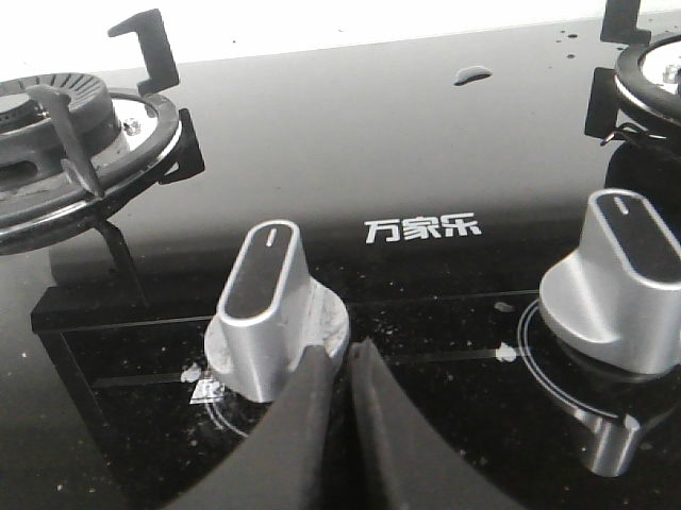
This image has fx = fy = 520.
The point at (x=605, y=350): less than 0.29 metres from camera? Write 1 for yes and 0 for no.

1

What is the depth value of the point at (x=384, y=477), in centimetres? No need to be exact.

7 centimetres

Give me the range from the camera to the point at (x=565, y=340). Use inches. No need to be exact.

6 inches

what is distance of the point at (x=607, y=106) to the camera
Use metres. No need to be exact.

0.30 metres

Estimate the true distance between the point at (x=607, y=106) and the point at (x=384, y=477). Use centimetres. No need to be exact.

29 centimetres

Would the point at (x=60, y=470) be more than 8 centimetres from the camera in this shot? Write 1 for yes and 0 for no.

1

